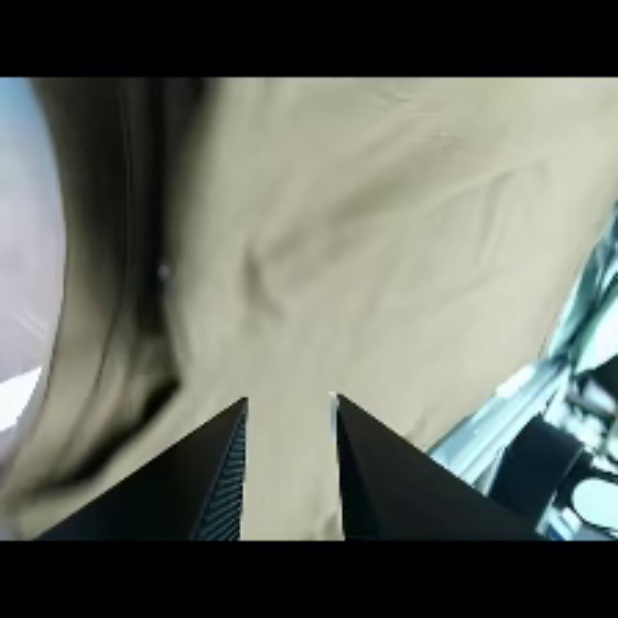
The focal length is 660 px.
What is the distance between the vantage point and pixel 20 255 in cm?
18.1

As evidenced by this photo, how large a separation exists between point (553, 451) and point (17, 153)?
0.771m

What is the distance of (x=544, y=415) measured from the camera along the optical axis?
0.975 m

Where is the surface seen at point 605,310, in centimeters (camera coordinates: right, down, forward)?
(43.2, -1.2, 90.0)

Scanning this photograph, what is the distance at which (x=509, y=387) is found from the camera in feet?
2.460

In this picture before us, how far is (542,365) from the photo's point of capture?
844 mm

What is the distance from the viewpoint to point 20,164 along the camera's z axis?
0.552 ft

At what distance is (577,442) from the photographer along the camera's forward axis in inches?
31.95

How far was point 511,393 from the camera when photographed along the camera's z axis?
2.545ft

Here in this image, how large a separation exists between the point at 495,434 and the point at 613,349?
1.114 ft

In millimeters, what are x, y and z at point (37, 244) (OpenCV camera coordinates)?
(-69, -21, 183)

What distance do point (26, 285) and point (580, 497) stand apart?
2.484ft

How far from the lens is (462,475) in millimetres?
726

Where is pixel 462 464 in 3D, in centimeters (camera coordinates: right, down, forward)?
(19.3, 16.2, 73.5)

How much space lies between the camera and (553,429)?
832 millimetres

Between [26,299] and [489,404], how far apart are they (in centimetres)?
60.6

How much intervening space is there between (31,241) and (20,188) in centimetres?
1.6
